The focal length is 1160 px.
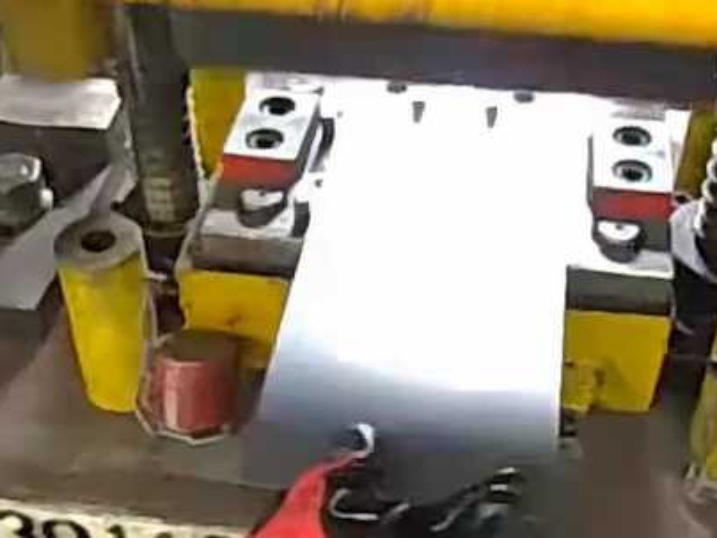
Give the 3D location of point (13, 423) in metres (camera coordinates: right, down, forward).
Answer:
(-0.172, 0.077, 0.581)

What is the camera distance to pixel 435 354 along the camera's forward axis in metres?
0.493

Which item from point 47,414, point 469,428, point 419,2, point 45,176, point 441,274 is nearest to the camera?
point 419,2

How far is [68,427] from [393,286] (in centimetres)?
18.3

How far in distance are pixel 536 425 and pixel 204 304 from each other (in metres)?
0.194

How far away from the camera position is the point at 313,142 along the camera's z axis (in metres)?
0.596

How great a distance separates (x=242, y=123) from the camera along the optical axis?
1.960 ft

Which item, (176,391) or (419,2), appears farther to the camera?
(176,391)

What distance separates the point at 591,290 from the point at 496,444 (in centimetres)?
11.0

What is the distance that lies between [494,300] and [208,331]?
0.143m

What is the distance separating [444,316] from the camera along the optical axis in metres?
0.510

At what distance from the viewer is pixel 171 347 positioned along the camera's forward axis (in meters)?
0.556

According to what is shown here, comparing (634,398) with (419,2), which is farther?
(634,398)

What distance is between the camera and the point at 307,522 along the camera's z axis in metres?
0.384

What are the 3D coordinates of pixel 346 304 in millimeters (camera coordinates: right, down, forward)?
(-5, 16, 517)

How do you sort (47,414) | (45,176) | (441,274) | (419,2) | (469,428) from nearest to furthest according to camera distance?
(419,2) < (469,428) < (441,274) < (47,414) < (45,176)

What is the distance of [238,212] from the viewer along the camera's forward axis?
1.843 ft

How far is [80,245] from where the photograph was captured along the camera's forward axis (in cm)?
52.9

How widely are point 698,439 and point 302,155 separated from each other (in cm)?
23.5

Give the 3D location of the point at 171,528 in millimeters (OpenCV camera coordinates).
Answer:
(-87, 120, 536)

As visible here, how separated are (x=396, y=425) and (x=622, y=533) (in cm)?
15.1

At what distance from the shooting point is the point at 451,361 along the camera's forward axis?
19.25 inches
